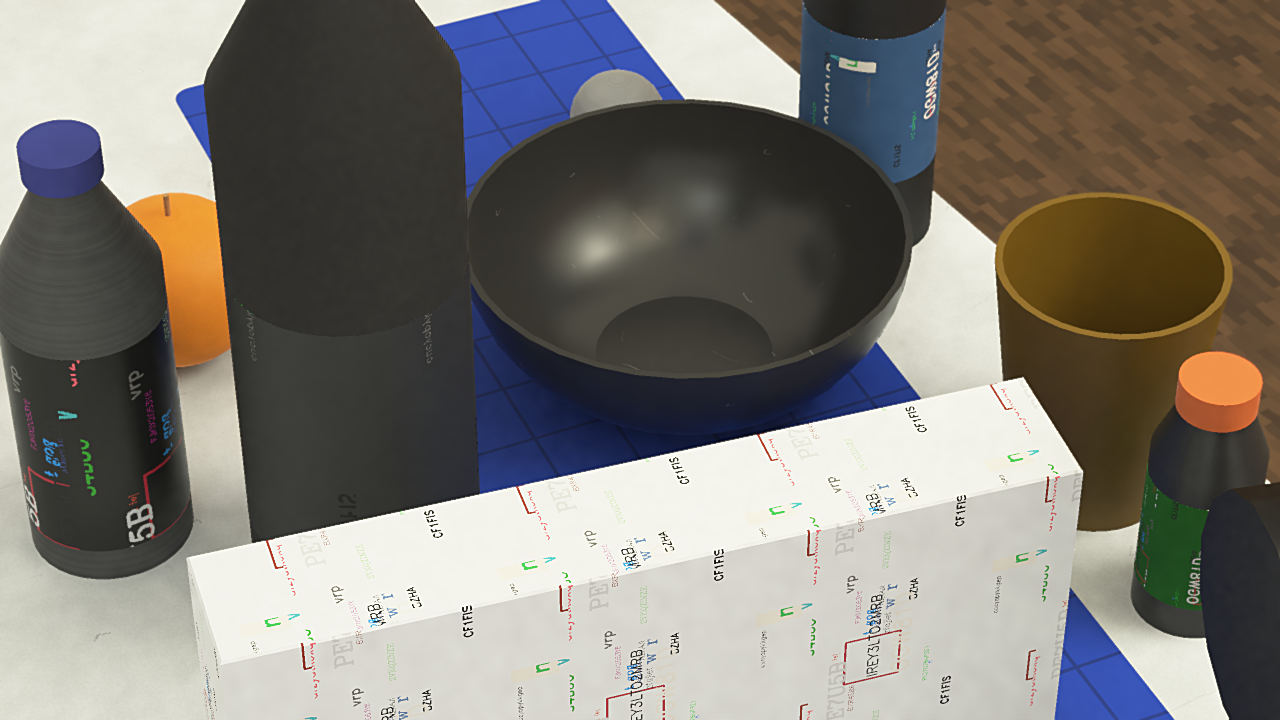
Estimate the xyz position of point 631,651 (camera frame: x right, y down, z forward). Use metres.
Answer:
(-0.003, 0.092, 1.019)

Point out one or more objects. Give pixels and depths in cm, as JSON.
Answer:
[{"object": "cup", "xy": [1112, 290], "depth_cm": 128.5}]

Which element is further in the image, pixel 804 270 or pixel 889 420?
pixel 804 270

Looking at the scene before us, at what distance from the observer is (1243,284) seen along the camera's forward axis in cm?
266.6

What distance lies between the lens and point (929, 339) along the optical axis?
1.37m

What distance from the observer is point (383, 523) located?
39.89 inches

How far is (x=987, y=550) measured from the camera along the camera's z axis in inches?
41.00

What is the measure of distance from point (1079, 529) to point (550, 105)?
358 millimetres

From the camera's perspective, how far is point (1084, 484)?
4.125 feet

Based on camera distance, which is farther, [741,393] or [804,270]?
[804,270]

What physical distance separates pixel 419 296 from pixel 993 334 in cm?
33.2

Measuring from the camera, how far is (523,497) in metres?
1.02

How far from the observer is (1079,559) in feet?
4.15

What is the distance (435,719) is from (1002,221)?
1.77m

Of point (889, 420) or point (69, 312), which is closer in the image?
point (889, 420)

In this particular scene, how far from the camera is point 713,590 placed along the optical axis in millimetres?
1013

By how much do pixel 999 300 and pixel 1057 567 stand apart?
198mm

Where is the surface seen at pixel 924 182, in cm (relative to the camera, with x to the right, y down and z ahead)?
(12.3, -7.6, 139.9)
